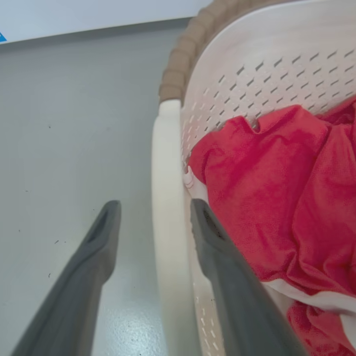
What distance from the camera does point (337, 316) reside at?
139 mm

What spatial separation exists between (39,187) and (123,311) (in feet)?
0.469

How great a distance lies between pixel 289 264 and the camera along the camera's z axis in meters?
0.174

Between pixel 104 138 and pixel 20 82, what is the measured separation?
0.109 m

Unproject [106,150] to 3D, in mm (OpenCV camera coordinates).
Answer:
(-72, -28, 239)

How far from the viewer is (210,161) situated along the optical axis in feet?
0.608

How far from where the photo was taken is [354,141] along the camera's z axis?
182mm

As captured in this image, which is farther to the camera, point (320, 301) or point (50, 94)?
point (50, 94)

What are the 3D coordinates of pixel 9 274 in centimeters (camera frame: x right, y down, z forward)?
(-16.0, 9.2, 21.2)

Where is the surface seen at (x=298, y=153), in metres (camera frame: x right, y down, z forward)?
(0.092, -0.019, 0.192)

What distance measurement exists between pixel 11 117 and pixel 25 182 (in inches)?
2.76

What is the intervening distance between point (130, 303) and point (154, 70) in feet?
0.731

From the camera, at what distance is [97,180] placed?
23.2cm

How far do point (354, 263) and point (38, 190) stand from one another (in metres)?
0.264

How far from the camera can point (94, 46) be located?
24.9 centimetres

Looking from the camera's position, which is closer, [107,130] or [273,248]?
[273,248]

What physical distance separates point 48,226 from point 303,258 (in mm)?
217

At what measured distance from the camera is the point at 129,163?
23.5 cm

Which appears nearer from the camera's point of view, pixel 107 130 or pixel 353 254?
pixel 353 254

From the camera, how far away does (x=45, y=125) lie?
24.0 cm

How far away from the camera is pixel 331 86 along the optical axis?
18.6cm
